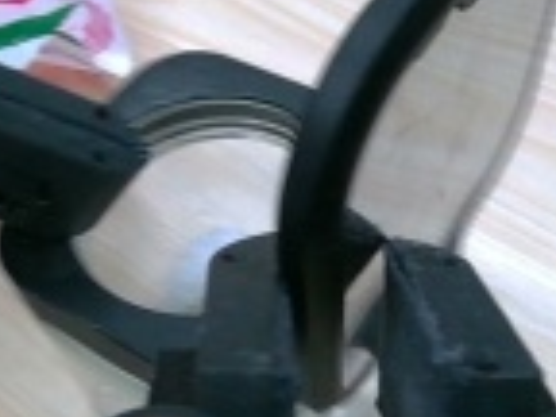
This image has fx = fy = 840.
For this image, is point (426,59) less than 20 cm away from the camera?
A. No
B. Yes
B

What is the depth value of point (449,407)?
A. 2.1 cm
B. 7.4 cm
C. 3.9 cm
B

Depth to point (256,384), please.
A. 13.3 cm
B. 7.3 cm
B

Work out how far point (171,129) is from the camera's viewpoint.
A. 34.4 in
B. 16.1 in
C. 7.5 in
C

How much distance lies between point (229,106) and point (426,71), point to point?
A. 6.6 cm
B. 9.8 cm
B

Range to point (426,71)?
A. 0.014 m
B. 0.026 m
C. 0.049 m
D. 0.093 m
D

